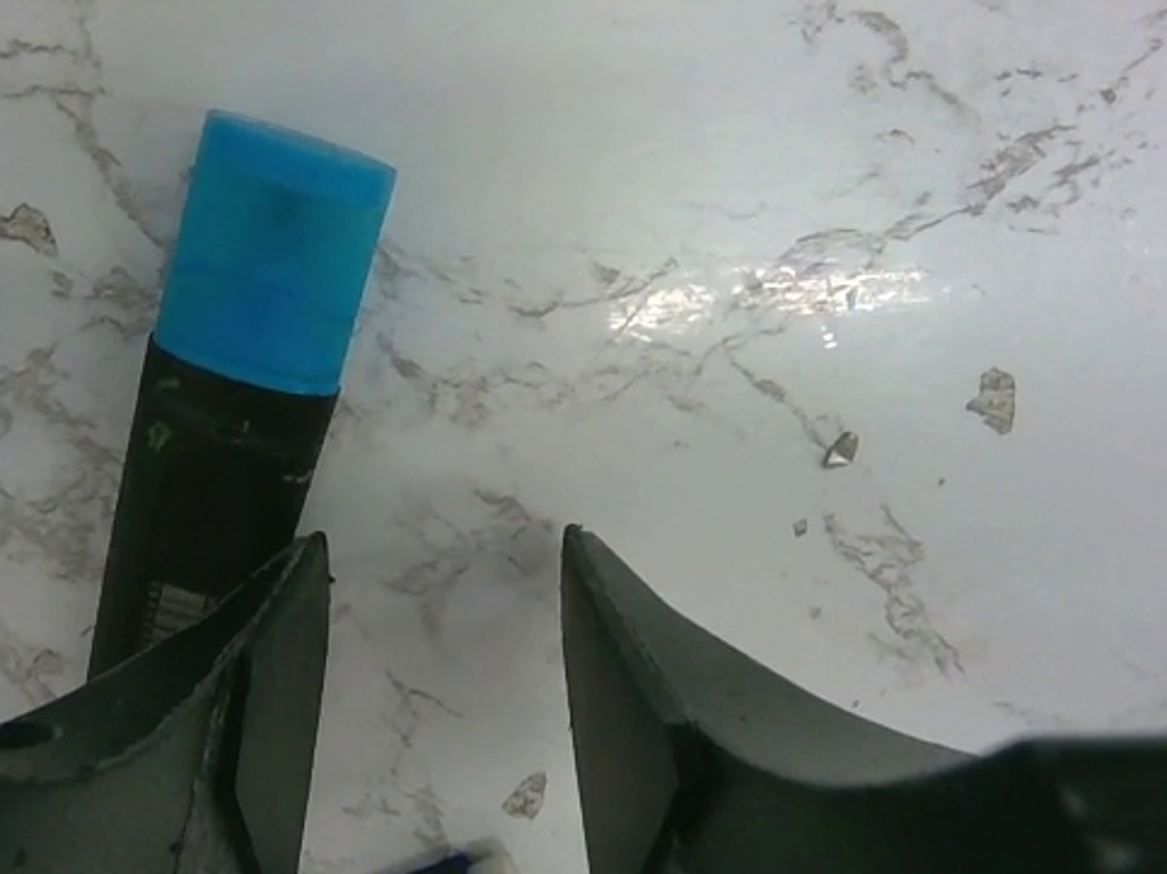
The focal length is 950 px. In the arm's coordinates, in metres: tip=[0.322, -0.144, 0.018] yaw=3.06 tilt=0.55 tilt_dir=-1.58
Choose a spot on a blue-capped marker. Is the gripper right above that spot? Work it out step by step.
Blue-capped marker: pixel (286, 208)
Spot straight below the gripper: (445, 538)
Offset right in the picture ≈ -0.020 m
Offset up in the picture ≈ 0.055 m
Picture right, in the arm's axes = (cos(yaw), sin(yaw)) = (cos(3.06), sin(3.06)) = (-0.997, 0.082)
Picture up, in the arm's axes = (-sin(yaw), cos(yaw)) = (-0.082, -0.997)
Move = offset right × picture right + offset up × picture up = -0.020 × (-0.997, 0.082) + 0.055 × (-0.082, -0.997) = (0.015, -0.056) m
Goal = tip + move = (0.322, -0.144) + (0.015, -0.056) = (0.337, -0.200) m
Distance to move = √(0.015² + (-0.056)²) = 0.058 m
Lined up (within 0.02 m)? 0.058 ≥ 0.02, so no
